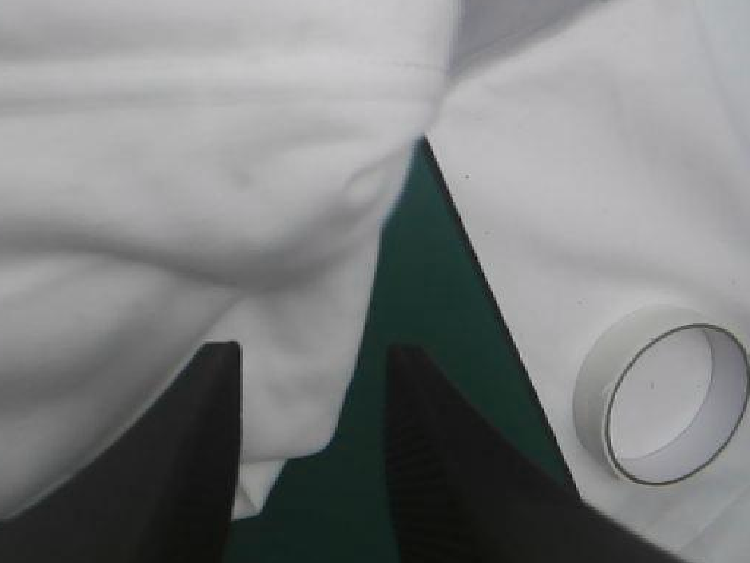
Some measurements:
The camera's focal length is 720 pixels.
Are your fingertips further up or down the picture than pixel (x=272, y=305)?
In the picture, the fingertips appear further down.

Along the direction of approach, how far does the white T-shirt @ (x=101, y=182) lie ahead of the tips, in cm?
5.8 cm from the fingertips.

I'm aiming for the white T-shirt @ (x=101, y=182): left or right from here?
For the white T-shirt @ (x=101, y=182), it's left.

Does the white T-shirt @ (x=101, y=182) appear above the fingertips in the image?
Yes.

